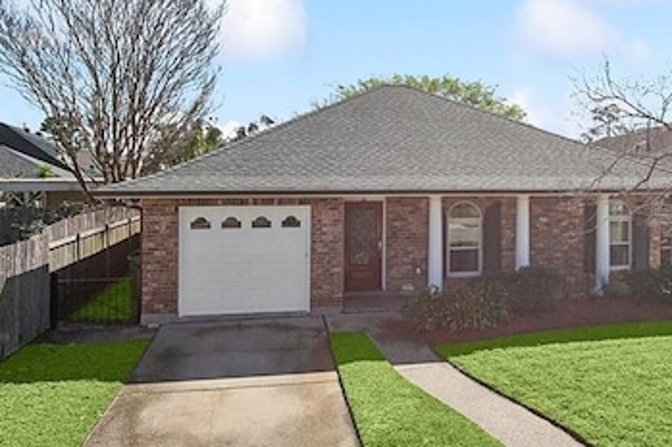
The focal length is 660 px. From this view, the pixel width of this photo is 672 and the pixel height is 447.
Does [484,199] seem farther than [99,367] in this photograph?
Yes

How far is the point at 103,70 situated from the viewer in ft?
81.5

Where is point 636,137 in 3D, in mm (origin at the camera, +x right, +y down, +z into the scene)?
(3706, -1053, 7906)

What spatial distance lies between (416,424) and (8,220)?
58.2 feet

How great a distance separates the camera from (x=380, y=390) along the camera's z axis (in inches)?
328

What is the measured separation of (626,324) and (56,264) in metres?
11.2

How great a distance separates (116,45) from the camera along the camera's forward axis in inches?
972

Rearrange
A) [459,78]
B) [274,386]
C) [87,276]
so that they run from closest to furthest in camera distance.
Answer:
[274,386]
[87,276]
[459,78]

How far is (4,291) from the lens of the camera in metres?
10.5

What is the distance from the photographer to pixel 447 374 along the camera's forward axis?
931 cm

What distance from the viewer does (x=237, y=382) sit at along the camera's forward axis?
915 cm

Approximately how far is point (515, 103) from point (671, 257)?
33183mm

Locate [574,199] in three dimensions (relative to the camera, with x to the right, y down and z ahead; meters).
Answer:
(5.67, -0.57, 15.26)

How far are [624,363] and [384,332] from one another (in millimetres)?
4317

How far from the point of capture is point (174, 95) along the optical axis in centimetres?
2641

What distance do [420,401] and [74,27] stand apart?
69.2 feet

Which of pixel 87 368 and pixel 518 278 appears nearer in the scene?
pixel 87 368

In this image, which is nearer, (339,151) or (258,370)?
(258,370)

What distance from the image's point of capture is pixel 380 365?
31.7 feet

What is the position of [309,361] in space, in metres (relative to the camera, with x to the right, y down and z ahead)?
(-0.40, 2.13, 10.14)

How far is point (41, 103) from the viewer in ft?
82.0

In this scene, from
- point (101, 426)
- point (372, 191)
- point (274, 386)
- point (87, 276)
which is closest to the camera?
point (101, 426)

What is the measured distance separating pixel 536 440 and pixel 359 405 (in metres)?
2.16
